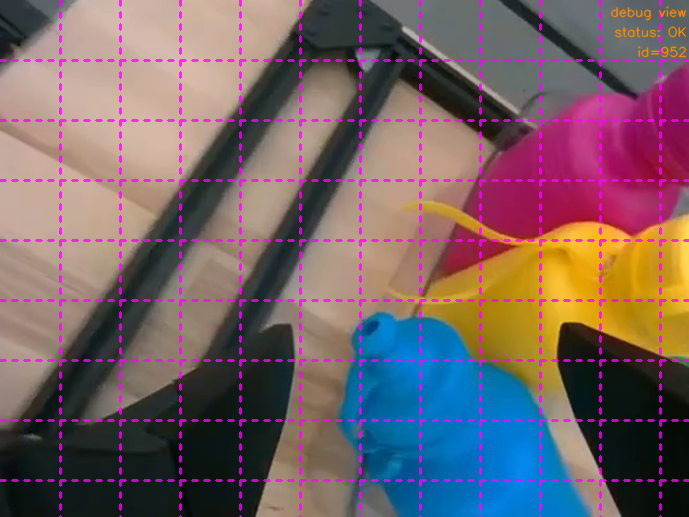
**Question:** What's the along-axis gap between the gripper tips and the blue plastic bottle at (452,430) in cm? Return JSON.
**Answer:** {"answer_cm": 3.3}

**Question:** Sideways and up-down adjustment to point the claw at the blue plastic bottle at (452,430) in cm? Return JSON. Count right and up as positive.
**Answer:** {"right_cm": 1.1, "up_cm": -5.2}

